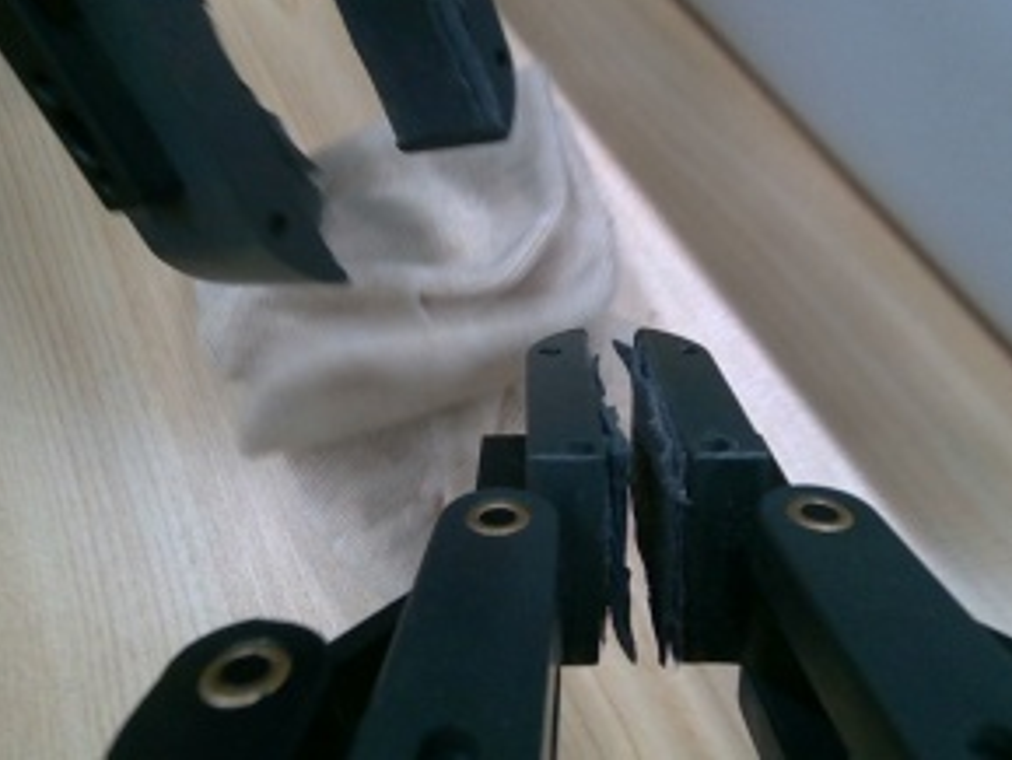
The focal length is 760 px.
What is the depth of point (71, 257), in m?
0.182
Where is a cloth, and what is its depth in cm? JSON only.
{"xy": [467, 229], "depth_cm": 15.0}
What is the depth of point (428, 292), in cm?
13.9
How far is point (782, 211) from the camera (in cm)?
18.2
